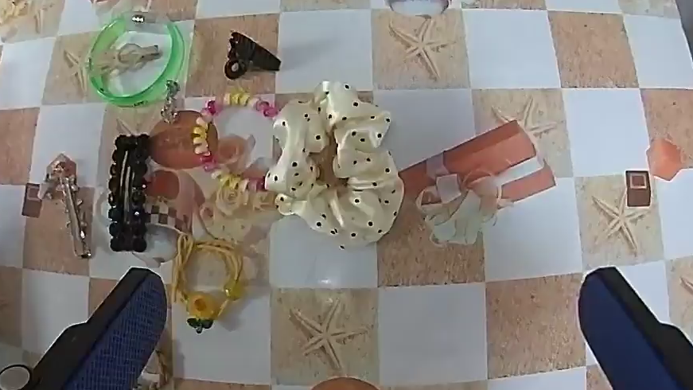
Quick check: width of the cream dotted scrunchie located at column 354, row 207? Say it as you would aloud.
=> Nine centimetres
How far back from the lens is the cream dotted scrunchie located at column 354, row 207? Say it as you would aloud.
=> Twenty-nine centimetres
